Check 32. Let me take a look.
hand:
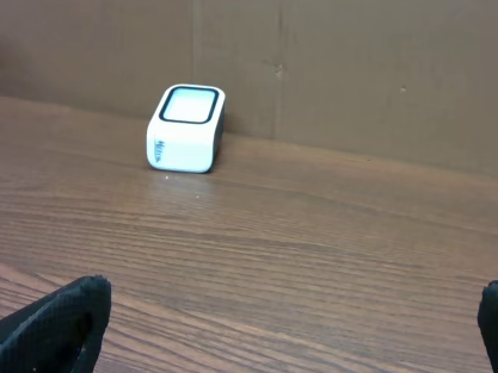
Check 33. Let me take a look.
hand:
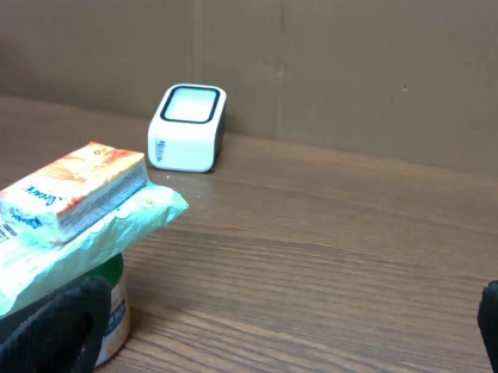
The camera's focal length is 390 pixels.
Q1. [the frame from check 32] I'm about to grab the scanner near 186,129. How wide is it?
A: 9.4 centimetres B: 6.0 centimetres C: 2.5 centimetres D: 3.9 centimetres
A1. A: 9.4 centimetres

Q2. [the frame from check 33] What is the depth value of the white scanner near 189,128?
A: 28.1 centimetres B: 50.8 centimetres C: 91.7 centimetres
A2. B: 50.8 centimetres

